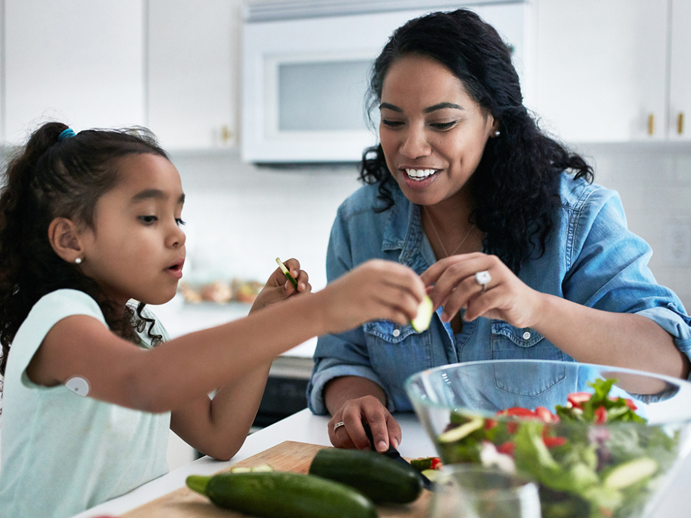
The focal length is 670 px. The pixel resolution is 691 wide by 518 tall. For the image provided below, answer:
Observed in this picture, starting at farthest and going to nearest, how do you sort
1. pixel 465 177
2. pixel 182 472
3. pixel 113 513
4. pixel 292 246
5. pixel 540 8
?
pixel 292 246 > pixel 540 8 > pixel 465 177 > pixel 182 472 > pixel 113 513

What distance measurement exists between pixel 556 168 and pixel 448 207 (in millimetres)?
240

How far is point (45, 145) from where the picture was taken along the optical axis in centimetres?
108

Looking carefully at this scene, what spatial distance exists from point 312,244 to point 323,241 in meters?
0.06

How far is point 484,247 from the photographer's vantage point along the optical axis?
1.39 meters

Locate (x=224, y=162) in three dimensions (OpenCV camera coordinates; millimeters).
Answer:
(-595, -473, 3287)

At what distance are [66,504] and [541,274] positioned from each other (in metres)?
0.93

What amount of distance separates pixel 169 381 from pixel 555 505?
0.42m

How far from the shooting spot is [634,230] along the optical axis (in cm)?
273

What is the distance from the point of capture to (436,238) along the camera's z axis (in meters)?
1.50

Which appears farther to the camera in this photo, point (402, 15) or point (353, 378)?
point (402, 15)

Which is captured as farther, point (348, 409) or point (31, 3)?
point (31, 3)

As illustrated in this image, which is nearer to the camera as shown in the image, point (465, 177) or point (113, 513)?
point (113, 513)

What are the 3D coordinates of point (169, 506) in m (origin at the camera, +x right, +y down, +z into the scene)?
(-0.21, 0.30, 0.81)

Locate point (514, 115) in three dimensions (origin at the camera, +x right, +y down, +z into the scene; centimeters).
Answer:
(34, -29, 137)

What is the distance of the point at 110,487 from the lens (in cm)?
97

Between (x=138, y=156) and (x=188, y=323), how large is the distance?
6.07ft

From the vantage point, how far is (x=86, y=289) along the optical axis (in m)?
1.01

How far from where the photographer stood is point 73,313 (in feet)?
2.83

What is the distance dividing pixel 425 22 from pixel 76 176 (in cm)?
72

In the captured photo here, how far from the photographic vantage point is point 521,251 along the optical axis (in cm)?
134

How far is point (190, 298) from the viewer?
123 inches

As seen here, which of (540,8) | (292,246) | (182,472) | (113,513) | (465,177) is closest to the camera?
(113,513)
